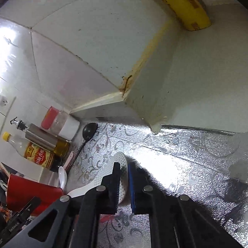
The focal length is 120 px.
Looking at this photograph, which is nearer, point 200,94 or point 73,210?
point 73,210

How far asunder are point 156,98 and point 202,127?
0.089 metres

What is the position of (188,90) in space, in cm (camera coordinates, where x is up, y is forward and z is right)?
(4.8, 13.9, 8.7)

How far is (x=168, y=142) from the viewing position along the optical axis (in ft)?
0.407

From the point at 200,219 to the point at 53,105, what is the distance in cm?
52.0

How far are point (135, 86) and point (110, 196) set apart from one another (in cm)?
13.4

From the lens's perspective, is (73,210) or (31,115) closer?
(73,210)

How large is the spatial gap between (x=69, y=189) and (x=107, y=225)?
162 mm

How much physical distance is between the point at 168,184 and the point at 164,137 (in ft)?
0.180

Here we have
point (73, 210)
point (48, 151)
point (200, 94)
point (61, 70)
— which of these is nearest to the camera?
point (73, 210)

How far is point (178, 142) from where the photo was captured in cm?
11.5

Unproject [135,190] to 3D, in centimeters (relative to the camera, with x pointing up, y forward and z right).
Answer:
(-4.7, 7.5, 0.8)

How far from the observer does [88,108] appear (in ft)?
0.799

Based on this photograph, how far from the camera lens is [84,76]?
15.1cm

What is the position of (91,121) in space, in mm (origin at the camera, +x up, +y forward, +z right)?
(8, 333, -95)

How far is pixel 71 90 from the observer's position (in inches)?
8.85

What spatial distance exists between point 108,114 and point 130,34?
0.156 meters

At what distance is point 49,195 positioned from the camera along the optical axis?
7.58 inches

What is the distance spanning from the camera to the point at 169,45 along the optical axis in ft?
0.691

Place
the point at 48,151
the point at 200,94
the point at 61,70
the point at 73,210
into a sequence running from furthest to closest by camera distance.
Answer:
the point at 48,151
the point at 61,70
the point at 200,94
the point at 73,210

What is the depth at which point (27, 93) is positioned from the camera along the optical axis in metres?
0.345

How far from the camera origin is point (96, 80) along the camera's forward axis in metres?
0.152
